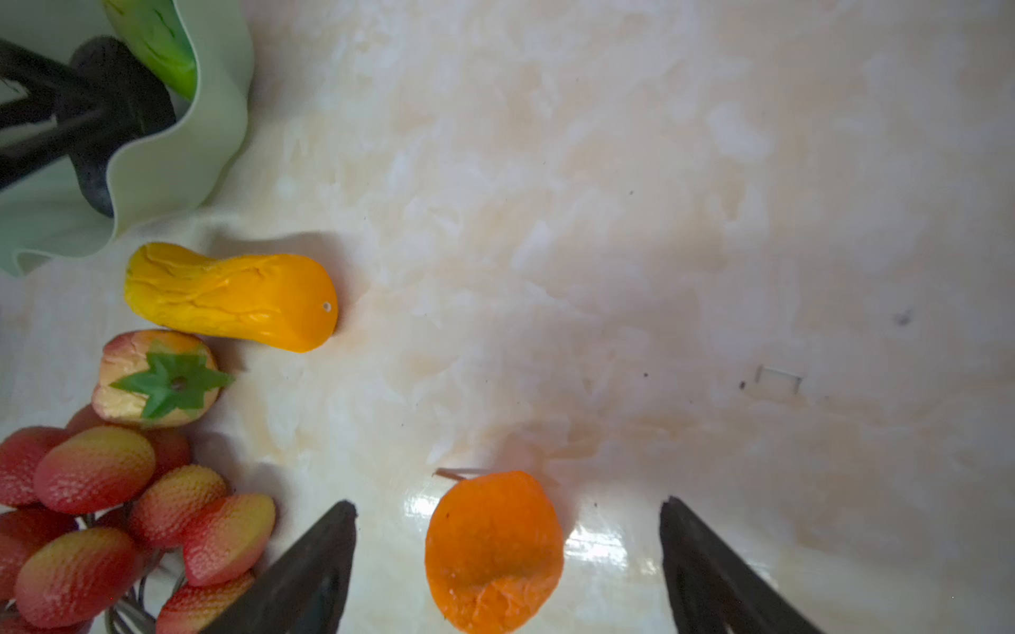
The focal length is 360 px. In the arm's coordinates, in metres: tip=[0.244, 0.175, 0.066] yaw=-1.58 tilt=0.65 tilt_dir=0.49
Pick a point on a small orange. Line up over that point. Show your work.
Small orange: at (495, 548)
Where the gripper would land: (547, 456)
Offset right in the picture ≈ -0.008 m
Offset up in the picture ≈ -0.017 m
Picture right, in the arm's axes = (cos(yaw), sin(yaw)) = (cos(-1.58), sin(-1.58)) = (-0.009, -1.000)
Picture up, in the arm's axes = (-sin(yaw), cos(yaw)) = (1.000, -0.009)
Move = offset right * picture right + offset up * picture up = -0.008 * (-0.009, -1.000) + (-0.017) * (1.000, -0.009) = (-0.017, 0.008) m
New position = tip + move = (0.244, 0.175) + (-0.017, 0.008) = (0.227, 0.183) m
Distance to move = sqrt((-0.017)^2 + 0.008^2) = 0.019 m
Lined up to begin with (within 0.02 m)? 0.019 < 0.02, so yes
